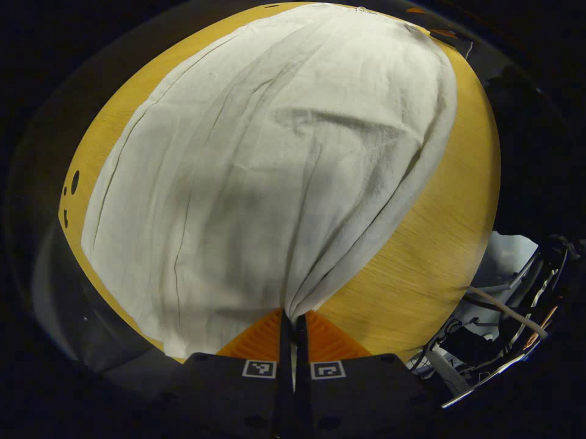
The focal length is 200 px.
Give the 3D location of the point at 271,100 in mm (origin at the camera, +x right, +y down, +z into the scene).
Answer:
(-19, -118, 140)

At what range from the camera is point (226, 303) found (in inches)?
5.59

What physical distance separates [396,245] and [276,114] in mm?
154

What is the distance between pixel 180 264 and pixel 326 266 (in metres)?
0.121

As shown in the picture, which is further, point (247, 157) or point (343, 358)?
point (247, 157)

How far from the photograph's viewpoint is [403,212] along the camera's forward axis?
0.436 ft

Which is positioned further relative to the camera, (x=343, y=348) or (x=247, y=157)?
(x=247, y=157)

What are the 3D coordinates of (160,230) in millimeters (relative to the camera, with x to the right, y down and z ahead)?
(-121, 10, 148)

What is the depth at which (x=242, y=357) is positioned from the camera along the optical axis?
6.7cm

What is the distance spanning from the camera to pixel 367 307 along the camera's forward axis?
13.4 cm

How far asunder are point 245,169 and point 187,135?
0.078m

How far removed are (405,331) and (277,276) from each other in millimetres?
135

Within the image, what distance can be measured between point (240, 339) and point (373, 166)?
0.161 m

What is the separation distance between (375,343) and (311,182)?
168 mm

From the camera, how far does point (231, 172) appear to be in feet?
0.468

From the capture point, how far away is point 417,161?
0.132 metres

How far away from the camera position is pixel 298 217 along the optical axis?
0.459 feet

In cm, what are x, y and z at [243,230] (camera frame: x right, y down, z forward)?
(-3.7, 1.0, 14.3)

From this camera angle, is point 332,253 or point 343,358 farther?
point 332,253

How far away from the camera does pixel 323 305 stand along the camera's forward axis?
0.137 m

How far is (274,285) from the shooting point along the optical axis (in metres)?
0.141
